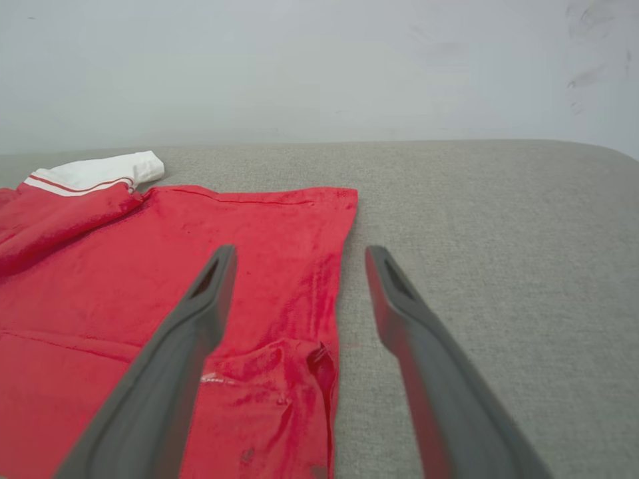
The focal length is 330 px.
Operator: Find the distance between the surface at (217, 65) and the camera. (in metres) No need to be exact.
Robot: about 0.51 metres
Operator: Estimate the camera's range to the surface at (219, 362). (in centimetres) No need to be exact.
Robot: about 19 centimetres
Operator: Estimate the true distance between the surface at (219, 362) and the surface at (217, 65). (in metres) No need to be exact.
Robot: about 0.48 metres
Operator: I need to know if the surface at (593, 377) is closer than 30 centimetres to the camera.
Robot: yes
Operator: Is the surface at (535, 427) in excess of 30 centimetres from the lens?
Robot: no
